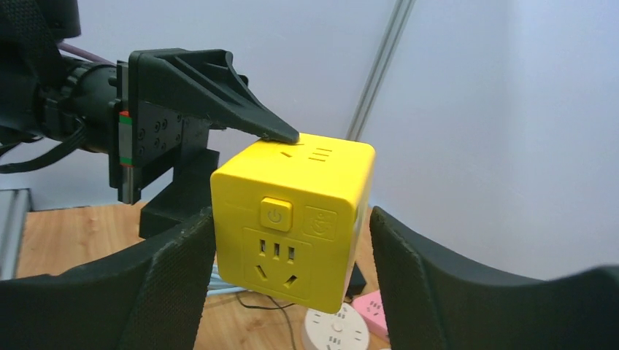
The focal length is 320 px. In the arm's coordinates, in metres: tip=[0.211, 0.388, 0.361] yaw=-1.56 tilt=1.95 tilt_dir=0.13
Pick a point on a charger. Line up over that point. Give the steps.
Charger: pixel (290, 189)
Where the gripper would land: (294, 214)
Offset right in the image ≈ -0.007 m
Offset up in the image ≈ -0.024 m (as if seen from straight overhead; perspective puts the point's pixel above the landing spot)
Image right, in the arm's axes = (cos(yaw), sin(yaw)) = (cos(-1.56), sin(-1.56)) = (0.011, -1.000)
Image up, in the arm's axes = (-sin(yaw), cos(yaw)) = (1.000, 0.011)
Move = offset right × image right + offset up × image up = -0.007 × (0.011, -1.000) + (-0.024) × (1.000, 0.011) = (-0.024, 0.007) m
Target = tip + move = (0.211, 0.388) + (-0.024, 0.007) = (0.187, 0.395) m
Distance to move = √((-0.024)² + 0.007²) = 0.025 m
Lined up before the move (within 0.02 m)? 0.025 ≥ 0.02, so no
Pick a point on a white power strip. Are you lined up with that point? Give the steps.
White power strip: pixel (333, 332)
Where the gripper would land: (294, 214)
Offset right in the image ≈ 0.137 m
Offset up in the image ≈ 0.181 m (as if seen from straight overhead; perspective puts the point's pixel below the landing spot)
Image right, in the arm's axes = (cos(yaw), sin(yaw)) = (cos(-1.56), sin(-1.56)) = (0.011, -1.000)
Image up, in the arm's axes = (-sin(yaw), cos(yaw)) = (1.000, 0.011)
Move = offset right × image right + offset up × image up = 0.137 × (0.011, -1.000) + 0.181 × (1.000, 0.011) = (0.183, -0.135) m
Target = tip + move = (0.211, 0.388) + (0.183, -0.135) = (0.394, 0.253) m
Distance to move = √(0.183² + (-0.135)²) = 0.227 m
Lined up (within 0.02 m)? 0.227 ≥ 0.02, so no
